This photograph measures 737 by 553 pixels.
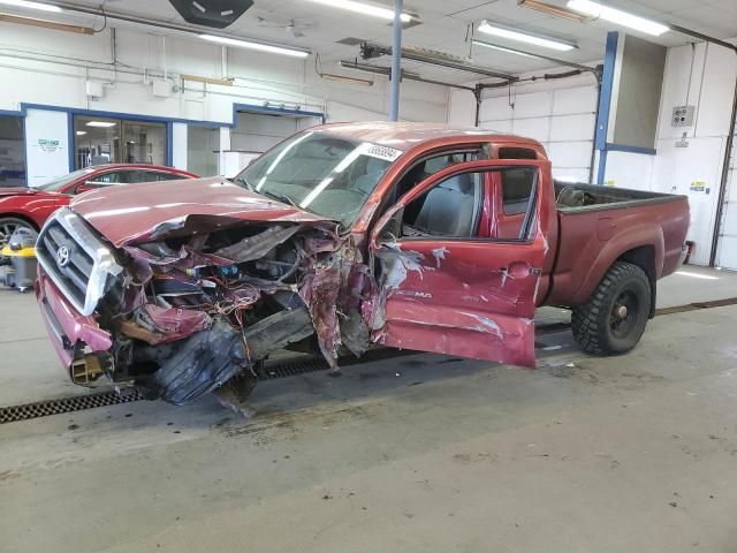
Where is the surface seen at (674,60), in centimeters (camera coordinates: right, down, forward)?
(653, -461, 1216)

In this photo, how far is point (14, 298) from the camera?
6.25 meters

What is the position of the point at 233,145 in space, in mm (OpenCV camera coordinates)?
(-3732, -3605, 15688)

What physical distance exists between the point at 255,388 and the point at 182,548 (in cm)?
173

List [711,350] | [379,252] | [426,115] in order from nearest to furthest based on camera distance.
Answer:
[379,252], [711,350], [426,115]

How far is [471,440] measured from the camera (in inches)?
134

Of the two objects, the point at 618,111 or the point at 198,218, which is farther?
the point at 618,111

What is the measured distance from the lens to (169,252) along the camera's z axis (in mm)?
2852

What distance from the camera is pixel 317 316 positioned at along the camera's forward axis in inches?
131

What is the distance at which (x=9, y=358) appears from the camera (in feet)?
14.2

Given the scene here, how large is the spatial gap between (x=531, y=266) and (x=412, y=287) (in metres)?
0.84

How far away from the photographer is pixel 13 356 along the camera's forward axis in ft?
14.4

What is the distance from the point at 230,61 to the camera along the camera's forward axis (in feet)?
46.5

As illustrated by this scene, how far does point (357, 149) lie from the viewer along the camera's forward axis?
13.1ft

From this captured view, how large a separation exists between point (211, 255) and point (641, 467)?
8.63ft

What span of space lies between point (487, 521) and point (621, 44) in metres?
10.9

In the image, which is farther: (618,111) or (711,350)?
(618,111)

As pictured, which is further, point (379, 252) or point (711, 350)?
point (711, 350)

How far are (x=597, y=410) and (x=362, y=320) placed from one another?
1.82 metres

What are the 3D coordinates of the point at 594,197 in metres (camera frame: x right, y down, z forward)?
(2.56, -0.89, 6.45)

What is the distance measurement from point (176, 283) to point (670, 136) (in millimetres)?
12596

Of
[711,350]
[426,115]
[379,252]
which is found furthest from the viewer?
[426,115]

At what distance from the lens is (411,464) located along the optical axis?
10.1 ft
